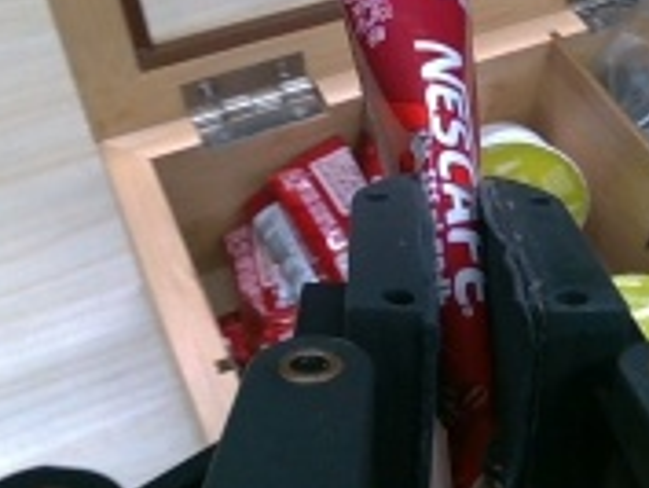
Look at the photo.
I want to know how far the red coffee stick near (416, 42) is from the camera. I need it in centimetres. 10.8 centimetres
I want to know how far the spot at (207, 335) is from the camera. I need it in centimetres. 19.3 centimetres
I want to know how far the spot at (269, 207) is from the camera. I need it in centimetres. 24.5 centimetres
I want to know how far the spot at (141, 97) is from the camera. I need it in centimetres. 22.8 centimetres
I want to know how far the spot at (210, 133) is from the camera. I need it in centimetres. 23.2 centimetres
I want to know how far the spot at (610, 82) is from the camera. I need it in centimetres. 25.5 centimetres
